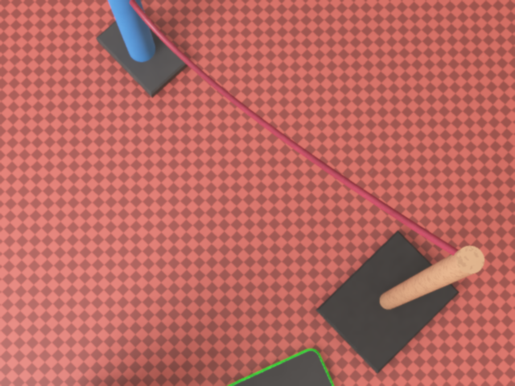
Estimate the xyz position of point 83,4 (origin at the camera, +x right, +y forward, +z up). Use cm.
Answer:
(-18.6, 100.7, 20.2)

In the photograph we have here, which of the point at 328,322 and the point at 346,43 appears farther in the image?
the point at 346,43

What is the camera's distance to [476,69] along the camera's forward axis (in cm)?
99.5

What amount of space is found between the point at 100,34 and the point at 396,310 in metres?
0.417

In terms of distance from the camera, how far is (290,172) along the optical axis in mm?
974

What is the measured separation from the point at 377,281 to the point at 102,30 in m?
0.391

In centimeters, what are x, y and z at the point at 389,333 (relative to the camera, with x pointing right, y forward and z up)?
(13.0, 93.0, -13.9)

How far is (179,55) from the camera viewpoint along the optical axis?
0.831 meters

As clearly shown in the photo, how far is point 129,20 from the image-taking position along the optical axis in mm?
864

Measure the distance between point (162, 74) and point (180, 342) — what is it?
27.6cm

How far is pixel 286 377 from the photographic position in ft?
3.045

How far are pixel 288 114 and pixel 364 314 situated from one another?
0.726 ft

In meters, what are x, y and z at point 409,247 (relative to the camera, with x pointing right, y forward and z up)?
(0.152, 0.945, -0.055)

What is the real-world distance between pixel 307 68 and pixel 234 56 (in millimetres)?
79

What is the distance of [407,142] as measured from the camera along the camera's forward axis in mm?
980

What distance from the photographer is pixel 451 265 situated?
0.593 metres

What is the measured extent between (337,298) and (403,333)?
0.240ft

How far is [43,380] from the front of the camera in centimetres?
93.5

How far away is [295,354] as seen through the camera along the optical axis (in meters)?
0.937
